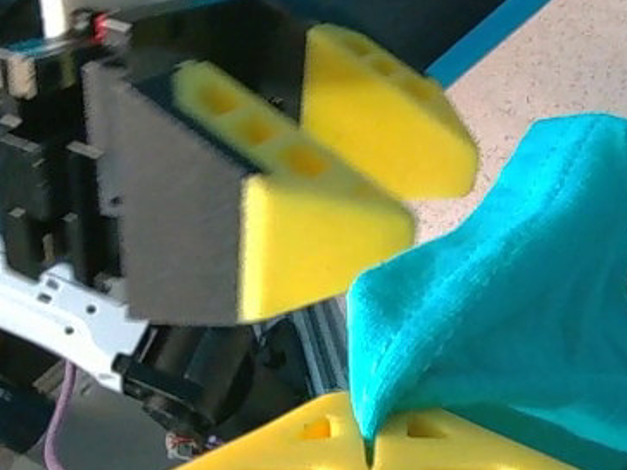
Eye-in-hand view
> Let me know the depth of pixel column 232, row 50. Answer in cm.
19.2 centimetres.
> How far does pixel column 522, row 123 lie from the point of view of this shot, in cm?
56.7 centimetres.
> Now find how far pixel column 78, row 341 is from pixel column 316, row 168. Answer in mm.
351 millimetres.
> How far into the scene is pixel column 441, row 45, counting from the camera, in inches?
29.0 inches.
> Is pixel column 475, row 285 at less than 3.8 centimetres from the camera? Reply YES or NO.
NO.
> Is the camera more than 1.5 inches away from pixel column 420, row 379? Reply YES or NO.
YES.
